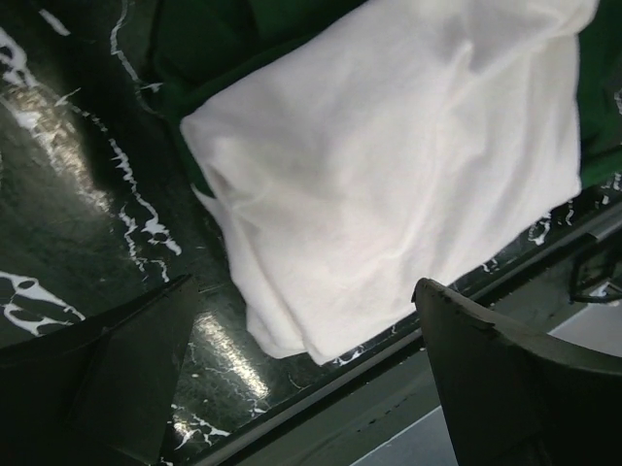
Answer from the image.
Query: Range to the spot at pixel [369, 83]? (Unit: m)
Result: 0.150
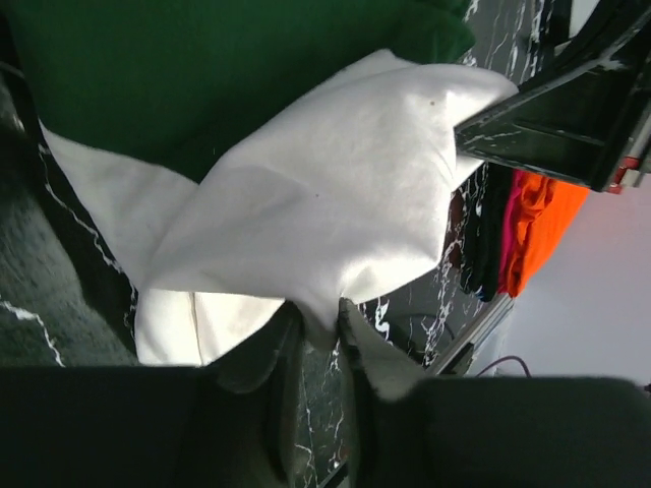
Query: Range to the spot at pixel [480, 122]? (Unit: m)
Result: 0.220
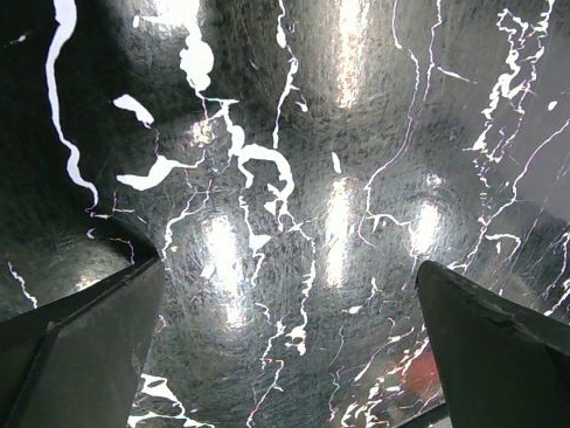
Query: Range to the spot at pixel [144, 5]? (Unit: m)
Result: 0.101
